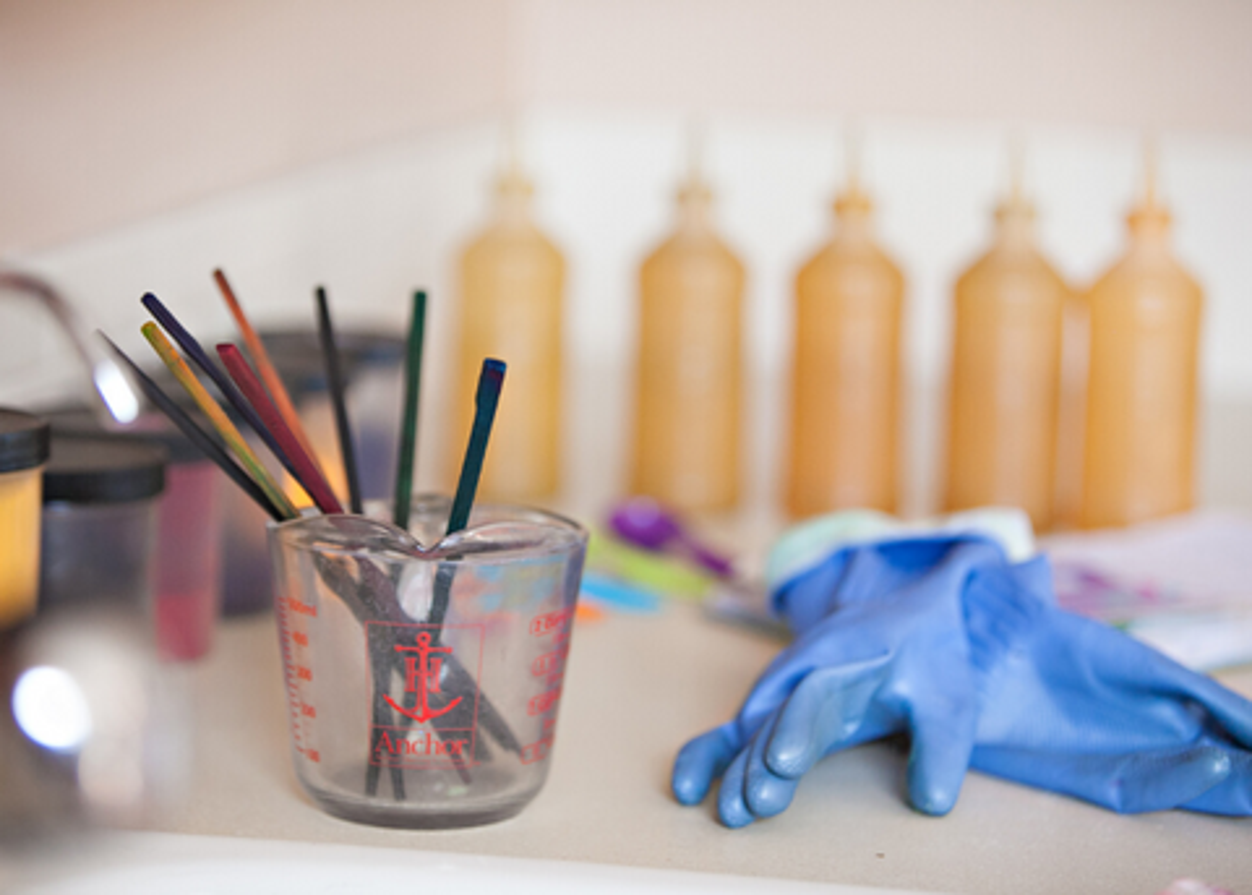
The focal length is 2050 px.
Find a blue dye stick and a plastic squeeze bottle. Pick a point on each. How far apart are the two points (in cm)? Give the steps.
Blue dye stick: pixel (217, 377), depth ≈ 60.8 cm
Plastic squeeze bottle: pixel (1141, 377), depth ≈ 103.9 cm
Gap in the image plane ≈ 38.2 cm
Depth gap = 103.9 − 60.8 = 43.1 cm
Total distance = √(gap in the image plane² + depth gap²) = √(38.2² + 43.1²) = 57.6 cm
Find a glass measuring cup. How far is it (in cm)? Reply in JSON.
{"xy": [426, 658], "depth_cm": 59.8}
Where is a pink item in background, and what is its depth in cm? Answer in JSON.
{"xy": [189, 562], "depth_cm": 74.3}
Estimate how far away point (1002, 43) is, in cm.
138.3
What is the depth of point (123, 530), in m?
0.676
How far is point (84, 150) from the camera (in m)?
0.851
